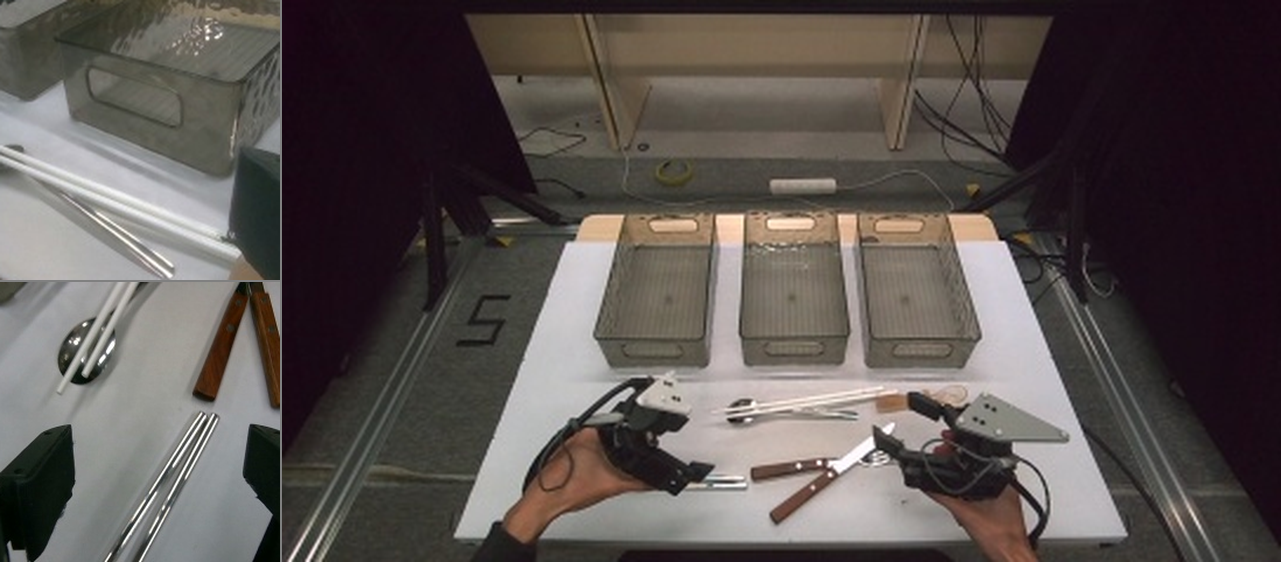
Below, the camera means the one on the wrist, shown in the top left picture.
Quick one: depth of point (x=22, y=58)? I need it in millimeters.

353 mm

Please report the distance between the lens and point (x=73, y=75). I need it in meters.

0.315 m

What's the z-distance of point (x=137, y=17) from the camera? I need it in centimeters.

39.2 cm

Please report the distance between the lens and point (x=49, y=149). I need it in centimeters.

31.8 cm

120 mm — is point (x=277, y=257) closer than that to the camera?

Yes

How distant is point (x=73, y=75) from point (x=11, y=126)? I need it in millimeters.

80 mm

